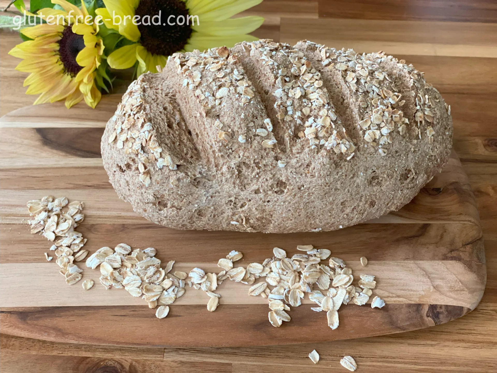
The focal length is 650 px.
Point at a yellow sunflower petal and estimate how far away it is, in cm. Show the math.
Location: (230, 26)
Endpoints: (192, 28), (263, 21)
Apparent size = sqrt((263 - 192)^2 + (28 - 21)^2) = 71 px
Actual size ≈ 5.5 cm
Depth = focal length * actual size / apparent size = 650 * 5.5 / 71 = 50.4 cm
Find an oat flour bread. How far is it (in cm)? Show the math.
Location: (275, 139)
Endpoints: (101, 149), (452, 129)
Apparent size = sqrt((452 - 101)^2 + (149 - 129)^2) = 352 px
Actual size ≈ 22.5 cm
Depth = focal length * actual size / apparent size = 650 * 22.5 / 352 = 41.5 cm
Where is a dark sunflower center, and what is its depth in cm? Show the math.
Location: (70, 50)
Endpoints: (70, 26), (71, 75)
Apparent size = sqrt((71 - 70)^2 + (75 - 26)^2) = 49 px
Actual size ≈ 3.7 cm
Depth = focal length * actual size / apparent size = 650 * 3.7 / 49 = 49.1 cm
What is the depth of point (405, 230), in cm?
44.9
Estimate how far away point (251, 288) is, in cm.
41.9
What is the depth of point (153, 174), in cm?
40.8
